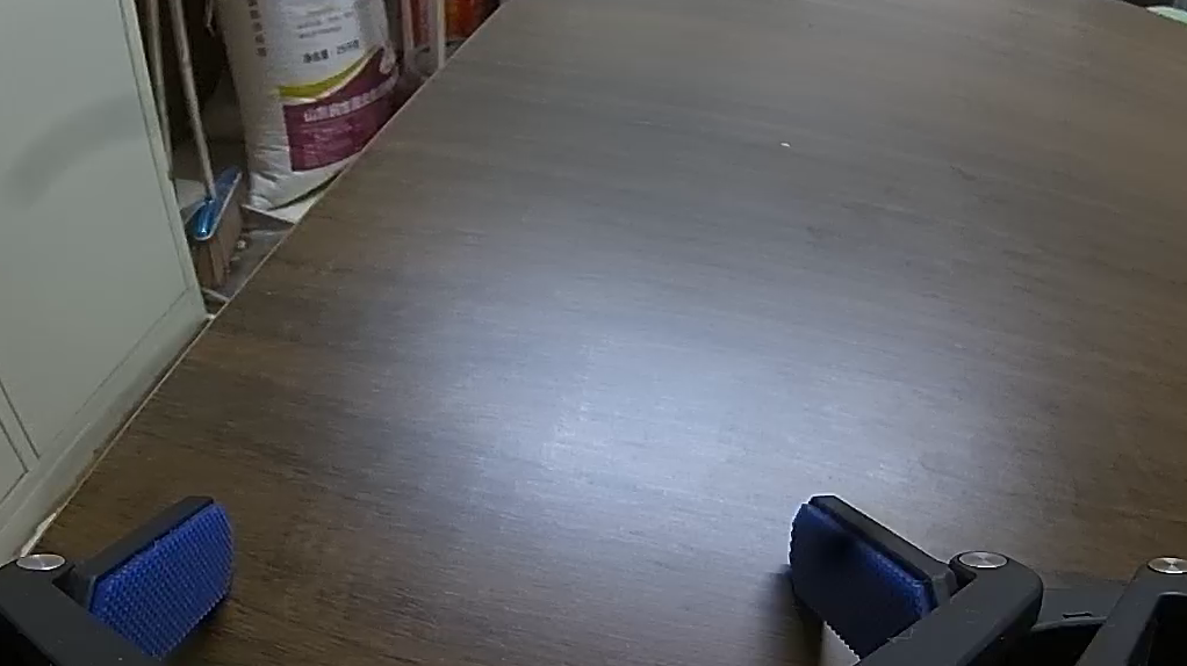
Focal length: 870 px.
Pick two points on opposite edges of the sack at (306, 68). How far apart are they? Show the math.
Physical span ≈ 29.6 cm
Endpoints: (235, 80), (390, 55)
Apparent span = √((390 − 235)² + (80 − 55)²) = 157 px
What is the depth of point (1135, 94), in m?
0.34
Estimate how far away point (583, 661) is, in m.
0.14
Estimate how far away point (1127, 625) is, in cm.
7.0
